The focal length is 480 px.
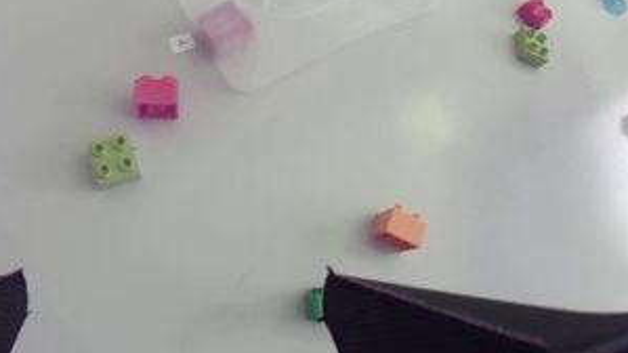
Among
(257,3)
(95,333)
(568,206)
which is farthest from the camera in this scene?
(568,206)

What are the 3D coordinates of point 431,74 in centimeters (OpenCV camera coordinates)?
(11.0, -8.9, 41.8)

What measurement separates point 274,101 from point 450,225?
0.584 ft

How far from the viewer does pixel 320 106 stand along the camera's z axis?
0.380m

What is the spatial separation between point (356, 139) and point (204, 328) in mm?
185

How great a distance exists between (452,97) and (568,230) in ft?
0.586

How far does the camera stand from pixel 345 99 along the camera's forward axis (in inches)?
15.26

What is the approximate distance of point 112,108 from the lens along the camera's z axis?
333 millimetres

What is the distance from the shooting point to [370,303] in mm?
93

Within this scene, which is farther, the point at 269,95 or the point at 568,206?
the point at 568,206

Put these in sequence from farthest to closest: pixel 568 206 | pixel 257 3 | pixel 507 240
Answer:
1. pixel 568 206
2. pixel 507 240
3. pixel 257 3

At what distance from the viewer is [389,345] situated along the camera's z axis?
8.5 centimetres

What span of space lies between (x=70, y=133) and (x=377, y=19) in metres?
0.281

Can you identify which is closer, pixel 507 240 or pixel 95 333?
pixel 95 333

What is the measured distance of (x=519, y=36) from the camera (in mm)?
452

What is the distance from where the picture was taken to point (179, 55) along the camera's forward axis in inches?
14.06

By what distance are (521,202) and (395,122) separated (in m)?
0.146

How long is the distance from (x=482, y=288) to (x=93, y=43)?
382 mm

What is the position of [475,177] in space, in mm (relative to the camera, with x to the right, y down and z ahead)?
(145, 2, 407)

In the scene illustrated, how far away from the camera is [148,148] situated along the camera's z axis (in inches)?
13.14

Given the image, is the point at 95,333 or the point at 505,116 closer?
the point at 95,333

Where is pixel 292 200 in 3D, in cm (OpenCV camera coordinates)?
(-1.5, 1.8, 35.6)

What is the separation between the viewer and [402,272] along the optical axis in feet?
1.207
